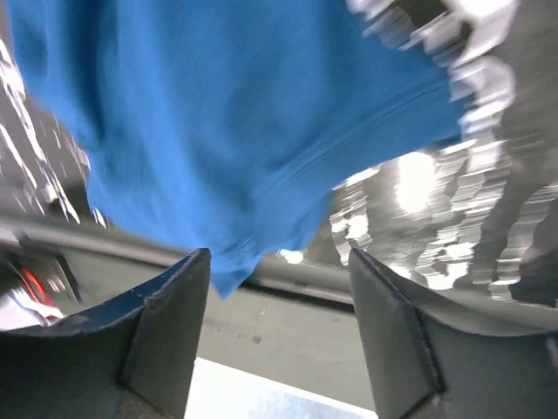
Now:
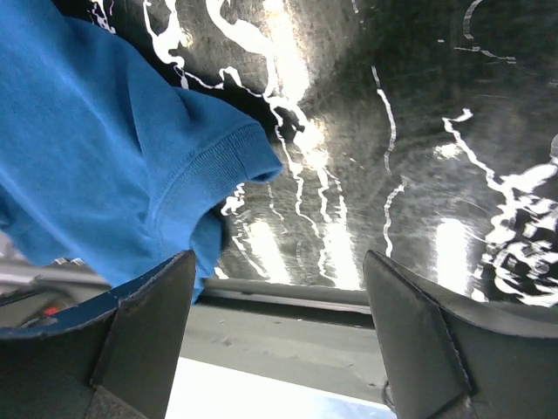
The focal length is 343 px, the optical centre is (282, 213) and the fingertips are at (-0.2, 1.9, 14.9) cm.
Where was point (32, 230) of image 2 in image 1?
[118, 151]
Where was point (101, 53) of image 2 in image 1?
out of view
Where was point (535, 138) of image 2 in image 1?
out of view
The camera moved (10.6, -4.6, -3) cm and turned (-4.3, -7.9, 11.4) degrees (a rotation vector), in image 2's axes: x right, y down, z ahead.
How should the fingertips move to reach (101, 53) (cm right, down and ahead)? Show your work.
In image 1: out of view, so can't triangulate
Depth: about 16.7 cm
Right of the camera = (x - centre x) * depth / focal length = (101 - 282) * 16.7 / 343 = -8.8 cm
Down from the camera = (y - centre y) * depth / focal length = (53 - 213) * 16.7 / 343 = -7.8 cm
Offset = (right, down, depth) - fingertips = (-8.8, -7.8, 16.7) - (-0.2, 1.9, 14.9) = (-8.6, -9.7, 1.8) cm
Is that point where the fingertips would close? no
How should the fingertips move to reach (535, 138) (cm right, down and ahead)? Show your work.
In image 1: out of view, so can't triangulate
Depth: about 14.2 cm
Right of the camera: about 10.7 cm
Down from the camera: about -3.1 cm
Offset = (right, down, depth) - fingertips = (10.7, -3.1, 14.2) - (-0.2, 1.9, 14.9) = (10.9, -5.0, -0.7) cm
Is that point where the fingertips would close? no
